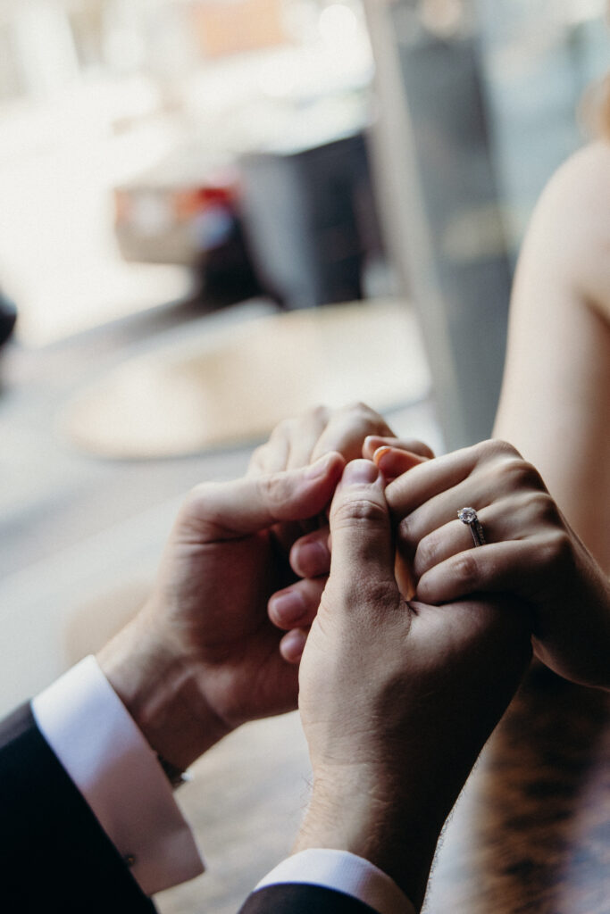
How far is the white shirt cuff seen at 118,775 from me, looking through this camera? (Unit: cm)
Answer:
53.2 cm
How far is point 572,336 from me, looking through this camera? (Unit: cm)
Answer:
60.7 cm
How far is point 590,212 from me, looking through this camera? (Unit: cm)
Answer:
61.9 cm
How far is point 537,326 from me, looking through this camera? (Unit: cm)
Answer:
62.0 cm
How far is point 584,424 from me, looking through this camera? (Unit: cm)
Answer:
58.6 cm
